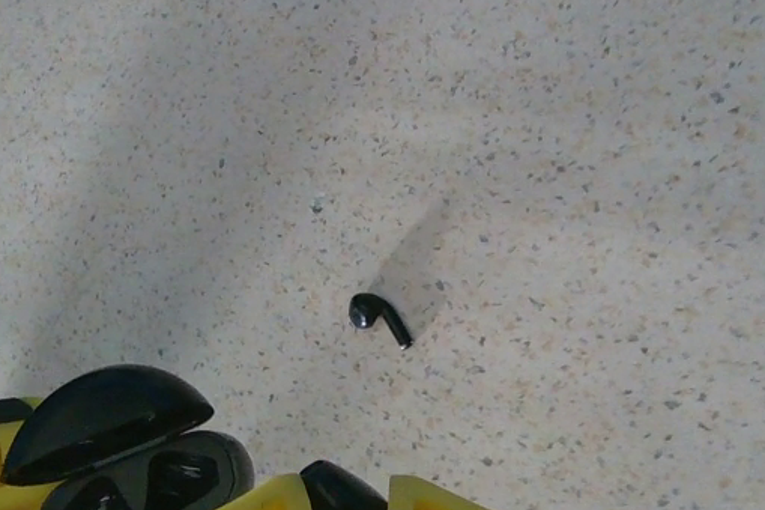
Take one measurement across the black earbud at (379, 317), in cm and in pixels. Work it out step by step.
True size ≈ 2.7 cm
Edges: (351, 304), (408, 331)
Size in pixels = sqrt((408 - 351)^2 + (331 - 304)^2) = 63 px
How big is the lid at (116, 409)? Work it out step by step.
True size ≈ 4.0 cm
Edges: (7, 455), (185, 382)
Size in pixels = sqrt((185 - 7)^2 + (455 - 382)^2) = 192 px
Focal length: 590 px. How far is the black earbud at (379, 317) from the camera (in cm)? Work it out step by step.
Distance = focal length * true size / size in pixels = 590 * 2.7 / 63 = 25.3 cm
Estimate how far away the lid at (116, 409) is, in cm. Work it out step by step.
Distance = focal length * true size / size in pixels = 590 * 4.0 / 192 = 12.3 cm
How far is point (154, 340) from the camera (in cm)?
31.7
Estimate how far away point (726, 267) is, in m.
0.207
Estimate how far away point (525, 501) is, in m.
0.227
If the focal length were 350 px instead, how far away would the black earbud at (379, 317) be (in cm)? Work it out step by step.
Distance = focal length * true size / size in pixels = 350 * 2.7 / 63 = 15.0 cm
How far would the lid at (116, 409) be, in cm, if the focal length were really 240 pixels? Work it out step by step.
Distance = focal length * true size / size in pixels = 240 * 4.0 / 192 = 5.0 cm
